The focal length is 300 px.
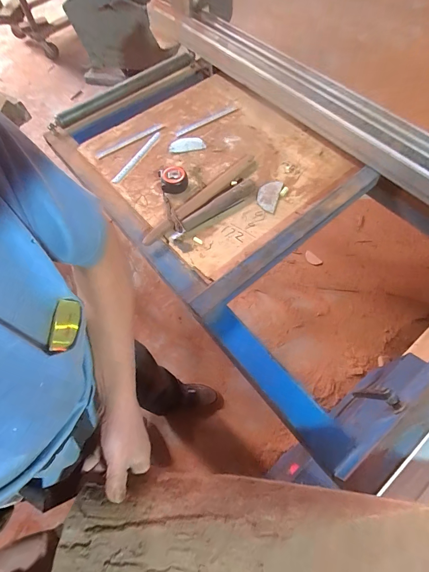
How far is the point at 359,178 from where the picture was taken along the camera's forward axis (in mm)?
683

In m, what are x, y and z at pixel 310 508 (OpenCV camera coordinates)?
(0.116, 0.270, 0.363)

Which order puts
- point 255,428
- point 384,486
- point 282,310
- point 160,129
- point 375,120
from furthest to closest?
point 282,310, point 255,428, point 160,129, point 375,120, point 384,486

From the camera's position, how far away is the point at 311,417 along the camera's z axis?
1.610ft

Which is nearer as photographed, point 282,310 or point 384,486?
point 384,486

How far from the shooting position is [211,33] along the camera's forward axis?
0.845 meters

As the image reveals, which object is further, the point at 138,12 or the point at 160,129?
the point at 138,12

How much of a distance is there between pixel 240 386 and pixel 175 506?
0.932 m

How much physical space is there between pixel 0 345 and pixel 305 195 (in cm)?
63.1

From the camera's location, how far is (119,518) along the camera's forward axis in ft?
1.196

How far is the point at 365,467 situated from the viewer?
42.4 centimetres

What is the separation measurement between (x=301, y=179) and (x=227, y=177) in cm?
17.3

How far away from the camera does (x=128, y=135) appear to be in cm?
80.7

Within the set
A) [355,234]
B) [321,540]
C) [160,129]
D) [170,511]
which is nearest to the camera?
[321,540]

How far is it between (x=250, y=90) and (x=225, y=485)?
3.012 feet

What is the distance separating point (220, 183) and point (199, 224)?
0.126 meters

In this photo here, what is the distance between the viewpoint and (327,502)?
0.368 m

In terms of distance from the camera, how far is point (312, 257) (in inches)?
59.78

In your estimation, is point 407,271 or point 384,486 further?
point 407,271

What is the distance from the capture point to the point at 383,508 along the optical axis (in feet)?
1.159

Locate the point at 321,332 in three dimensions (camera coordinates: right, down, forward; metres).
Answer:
(0.493, 0.215, 1.374)

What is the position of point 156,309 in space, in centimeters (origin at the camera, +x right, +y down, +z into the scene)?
(-27.4, 11.2, 141.5)

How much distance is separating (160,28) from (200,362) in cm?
123.3
